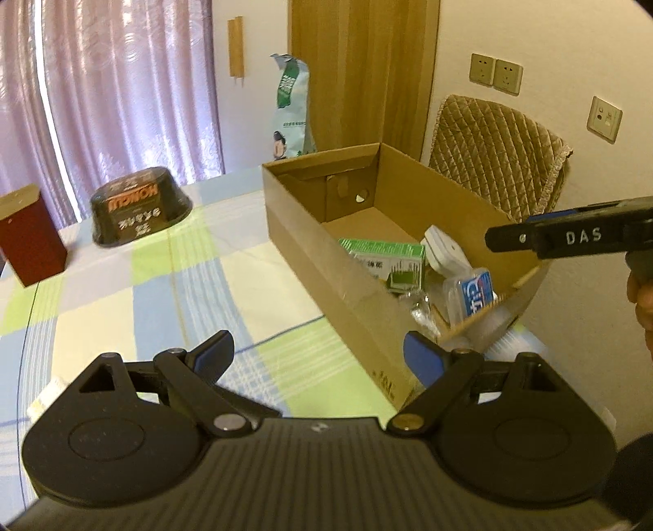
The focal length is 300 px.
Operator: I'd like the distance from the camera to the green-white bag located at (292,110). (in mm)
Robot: Around 499 millimeters.
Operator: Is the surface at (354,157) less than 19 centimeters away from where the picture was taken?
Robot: No.
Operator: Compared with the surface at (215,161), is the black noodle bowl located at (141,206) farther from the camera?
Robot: No.
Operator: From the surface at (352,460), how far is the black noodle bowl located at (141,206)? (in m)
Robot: Around 0.539 meters.
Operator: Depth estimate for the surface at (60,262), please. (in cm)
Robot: Around 39.8 centimeters.
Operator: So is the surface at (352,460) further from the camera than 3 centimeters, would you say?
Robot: Yes.
